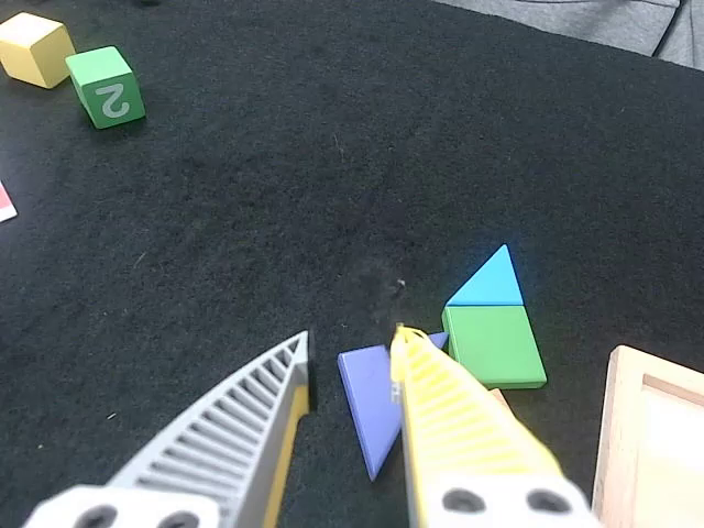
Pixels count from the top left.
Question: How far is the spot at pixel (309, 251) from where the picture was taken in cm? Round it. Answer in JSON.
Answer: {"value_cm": 23}

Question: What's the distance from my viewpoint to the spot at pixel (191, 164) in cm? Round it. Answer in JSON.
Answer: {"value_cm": 26}

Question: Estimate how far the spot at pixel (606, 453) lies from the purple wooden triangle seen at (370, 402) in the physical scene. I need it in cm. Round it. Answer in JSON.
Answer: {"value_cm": 9}

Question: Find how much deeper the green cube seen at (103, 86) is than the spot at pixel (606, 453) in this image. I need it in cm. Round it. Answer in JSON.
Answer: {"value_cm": 8}

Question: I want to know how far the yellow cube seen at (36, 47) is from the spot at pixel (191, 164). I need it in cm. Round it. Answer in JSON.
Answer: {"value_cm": 11}

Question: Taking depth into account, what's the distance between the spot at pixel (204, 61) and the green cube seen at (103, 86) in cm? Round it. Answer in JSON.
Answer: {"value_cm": 8}

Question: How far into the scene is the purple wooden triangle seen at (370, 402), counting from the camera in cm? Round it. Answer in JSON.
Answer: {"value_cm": 18}

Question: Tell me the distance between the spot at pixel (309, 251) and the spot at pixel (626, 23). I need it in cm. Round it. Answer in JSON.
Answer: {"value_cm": 34}

